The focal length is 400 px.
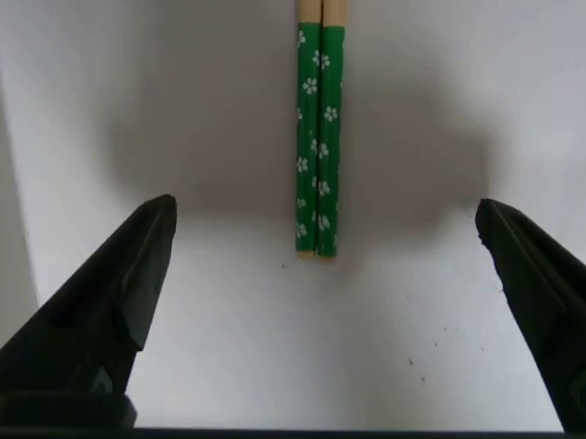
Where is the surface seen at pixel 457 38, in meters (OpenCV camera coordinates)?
(0.051, -0.056, 0.122)

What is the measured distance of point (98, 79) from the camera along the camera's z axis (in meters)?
0.130

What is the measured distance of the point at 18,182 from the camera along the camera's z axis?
0.142 metres

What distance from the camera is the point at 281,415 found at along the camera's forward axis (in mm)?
165

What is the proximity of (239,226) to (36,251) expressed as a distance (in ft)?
0.255

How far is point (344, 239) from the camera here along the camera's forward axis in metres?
0.144

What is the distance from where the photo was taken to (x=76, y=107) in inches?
5.24

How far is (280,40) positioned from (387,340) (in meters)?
0.116

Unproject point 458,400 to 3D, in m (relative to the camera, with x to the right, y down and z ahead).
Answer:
(0.068, 0.075, 0.161)

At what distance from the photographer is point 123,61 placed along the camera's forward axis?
0.128 meters

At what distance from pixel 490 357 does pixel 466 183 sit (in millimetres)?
72

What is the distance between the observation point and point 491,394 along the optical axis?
160 millimetres

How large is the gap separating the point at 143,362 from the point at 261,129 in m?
0.105

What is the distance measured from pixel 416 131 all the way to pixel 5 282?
0.153m

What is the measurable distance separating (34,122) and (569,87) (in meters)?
0.176

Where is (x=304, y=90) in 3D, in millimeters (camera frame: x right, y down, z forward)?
(4, -41, 127)

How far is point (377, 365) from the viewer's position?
0.517ft

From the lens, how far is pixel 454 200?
0.138 metres
